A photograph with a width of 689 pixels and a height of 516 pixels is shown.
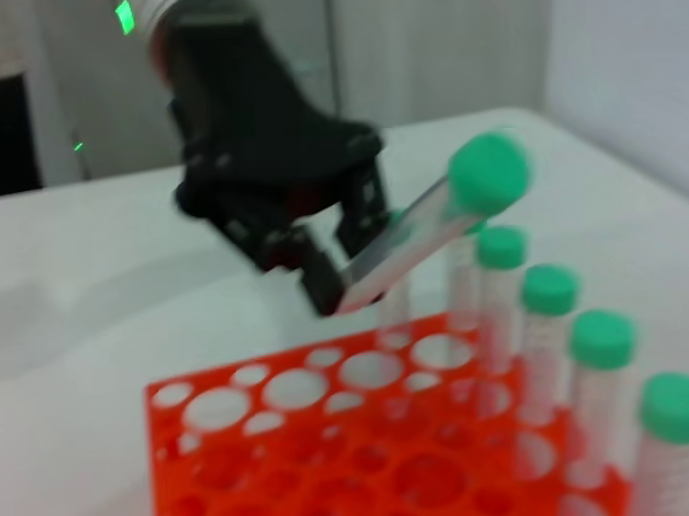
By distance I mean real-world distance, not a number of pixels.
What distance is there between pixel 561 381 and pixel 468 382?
50mm

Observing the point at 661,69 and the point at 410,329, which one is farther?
the point at 661,69

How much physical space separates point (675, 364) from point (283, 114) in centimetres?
28.8

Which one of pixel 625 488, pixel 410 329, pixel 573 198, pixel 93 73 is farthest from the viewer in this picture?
pixel 93 73

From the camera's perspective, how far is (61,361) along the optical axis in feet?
1.551

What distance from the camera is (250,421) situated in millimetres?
327

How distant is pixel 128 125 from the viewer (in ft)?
6.186

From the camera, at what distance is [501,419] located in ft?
1.022

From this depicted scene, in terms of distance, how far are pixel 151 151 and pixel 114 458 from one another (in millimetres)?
1628

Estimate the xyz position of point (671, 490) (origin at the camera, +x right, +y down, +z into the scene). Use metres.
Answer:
(0.101, 0.072, 0.229)

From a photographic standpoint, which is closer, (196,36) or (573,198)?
(196,36)

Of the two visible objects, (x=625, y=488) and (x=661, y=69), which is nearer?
(x=625, y=488)

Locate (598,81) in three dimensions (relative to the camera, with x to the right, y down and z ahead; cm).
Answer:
(24.9, -17.3, 72.6)

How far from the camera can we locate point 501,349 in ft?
1.082

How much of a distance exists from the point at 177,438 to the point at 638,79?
0.543 meters

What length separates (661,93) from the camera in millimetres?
640

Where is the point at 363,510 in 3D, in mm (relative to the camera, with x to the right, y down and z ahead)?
(7, 97, 282)

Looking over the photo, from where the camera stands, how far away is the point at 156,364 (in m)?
0.465

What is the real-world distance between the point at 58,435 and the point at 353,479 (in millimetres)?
207

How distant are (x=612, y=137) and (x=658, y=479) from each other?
0.550 metres

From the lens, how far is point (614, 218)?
59.7 centimetres

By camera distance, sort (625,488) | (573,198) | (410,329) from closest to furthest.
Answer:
(625,488) < (410,329) < (573,198)

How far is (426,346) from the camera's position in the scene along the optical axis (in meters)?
0.369
